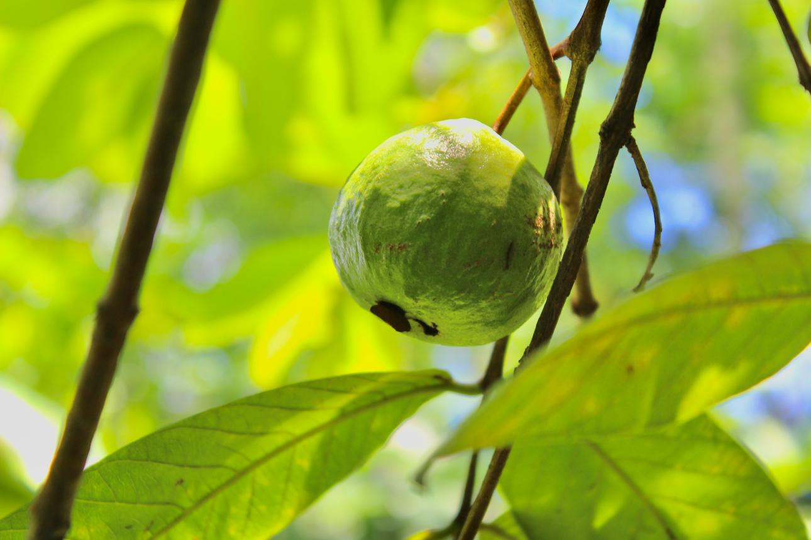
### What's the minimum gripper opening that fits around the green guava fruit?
0.062 m

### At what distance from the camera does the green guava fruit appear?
0.312 m

